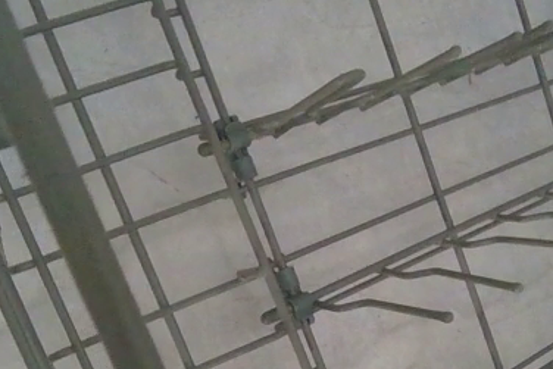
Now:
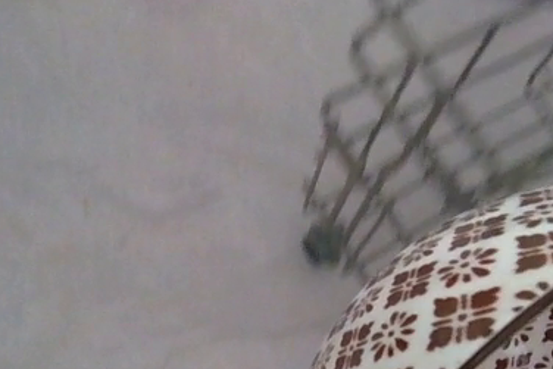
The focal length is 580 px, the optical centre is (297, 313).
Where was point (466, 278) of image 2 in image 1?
moved
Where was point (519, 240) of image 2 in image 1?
moved
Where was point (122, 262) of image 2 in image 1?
out of view
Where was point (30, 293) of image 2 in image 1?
out of view
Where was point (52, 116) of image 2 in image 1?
out of view
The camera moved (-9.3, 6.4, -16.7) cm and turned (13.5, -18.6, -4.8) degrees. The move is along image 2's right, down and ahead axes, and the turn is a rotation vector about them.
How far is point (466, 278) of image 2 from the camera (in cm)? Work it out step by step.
Same point in image 1: it moved, so can't triangulate
Estimated depth: about 6.9 cm
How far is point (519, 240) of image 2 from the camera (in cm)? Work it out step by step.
Same point in image 1: it moved, so can't triangulate
Estimated depth: about 7.0 cm
